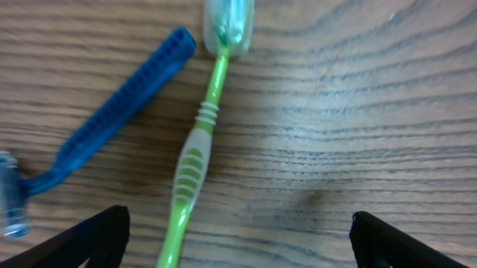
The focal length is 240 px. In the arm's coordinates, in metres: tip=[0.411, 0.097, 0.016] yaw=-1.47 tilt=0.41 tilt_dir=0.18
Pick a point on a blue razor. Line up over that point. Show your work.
Blue razor: at (112, 120)
Going straight down, the gripper lands at: (239, 199)
Offset right in the picture: about -0.059 m
Offset up in the picture: about 0.039 m
Picture right, in the arm's axes = (cos(yaw), sin(yaw)) = (cos(-1.47), sin(-1.47)) = (0.101, -0.995)
Picture up, in the arm's axes = (-sin(yaw), cos(yaw)) = (0.995, 0.101)
Move = offset right * picture right + offset up * picture up = -0.059 * (0.101, -0.995) + 0.039 * (0.995, 0.101) = (0.033, 0.063) m
New position = tip + move = (0.411, 0.097) + (0.033, 0.063) = (0.444, 0.160) m
Length of the move = sqrt(0.033^2 + 0.063^2) = 0.071 m
Lined up before the move (within 0.02 m)? 0.071 >= 0.02, so no
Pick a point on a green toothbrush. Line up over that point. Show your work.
Green toothbrush: at (195, 159)
Going straight down, the gripper lands at: (239, 199)
Offset right in the picture: about -0.019 m
Offset up in the picture: about 0.022 m
Picture right, in the arm's axes = (cos(yaw), sin(yaw)) = (cos(-1.47), sin(-1.47)) = (0.101, -0.995)
Picture up, in the arm's axes = (-sin(yaw), cos(yaw)) = (0.995, 0.101)
Move = offset right * picture right + offset up * picture up = -0.019 * (0.101, -0.995) + 0.022 * (0.995, 0.101) = (0.020, 0.021) m
New position = tip + move = (0.411, 0.097) + (0.020, 0.021) = (0.431, 0.118) m
Length of the move = sqrt(0.020^2 + 0.021^2) = 0.029 m
Lined up before the move (within 0.02 m)? 0.029 >= 0.02, so no
